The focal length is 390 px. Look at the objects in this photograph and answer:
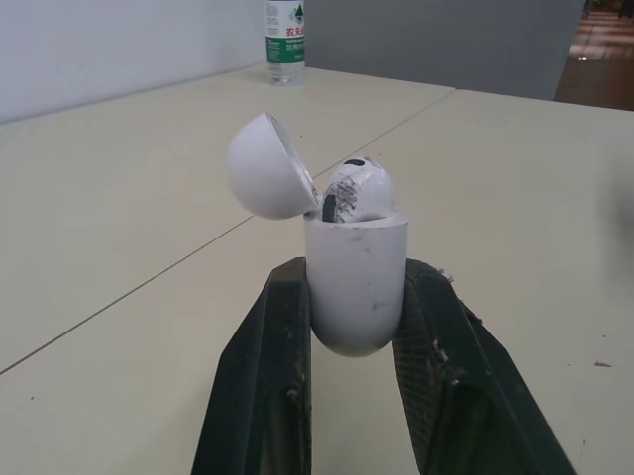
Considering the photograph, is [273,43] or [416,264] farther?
[273,43]

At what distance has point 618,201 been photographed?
1.063ft

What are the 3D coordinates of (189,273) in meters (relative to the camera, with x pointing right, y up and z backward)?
(-0.079, -0.024, -0.240)

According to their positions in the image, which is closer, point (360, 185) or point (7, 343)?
point (360, 185)

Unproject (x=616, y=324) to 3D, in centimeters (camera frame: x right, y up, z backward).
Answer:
(15.9, -4.7, -20.4)

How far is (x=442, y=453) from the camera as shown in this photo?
6.6 cm

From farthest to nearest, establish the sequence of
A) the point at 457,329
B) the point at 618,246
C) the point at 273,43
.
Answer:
the point at 273,43, the point at 618,246, the point at 457,329

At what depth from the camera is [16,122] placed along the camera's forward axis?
503mm

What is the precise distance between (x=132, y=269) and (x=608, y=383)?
10.35 inches

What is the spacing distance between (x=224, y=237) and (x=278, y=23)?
48.9 centimetres

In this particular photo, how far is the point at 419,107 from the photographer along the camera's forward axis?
1.847ft

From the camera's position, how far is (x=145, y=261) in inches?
9.88

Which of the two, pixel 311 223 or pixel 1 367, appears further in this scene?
pixel 1 367

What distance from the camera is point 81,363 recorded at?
0.610ft

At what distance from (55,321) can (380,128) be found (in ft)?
1.27

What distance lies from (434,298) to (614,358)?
173mm

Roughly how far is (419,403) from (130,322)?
18.4 centimetres

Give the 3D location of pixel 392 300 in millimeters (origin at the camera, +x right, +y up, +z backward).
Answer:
(14, -13, -75)

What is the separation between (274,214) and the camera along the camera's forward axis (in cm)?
7.8

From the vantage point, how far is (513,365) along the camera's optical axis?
0.06m

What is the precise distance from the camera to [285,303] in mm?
70

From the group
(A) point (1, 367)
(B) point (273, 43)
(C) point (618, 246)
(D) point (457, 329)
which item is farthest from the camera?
(B) point (273, 43)
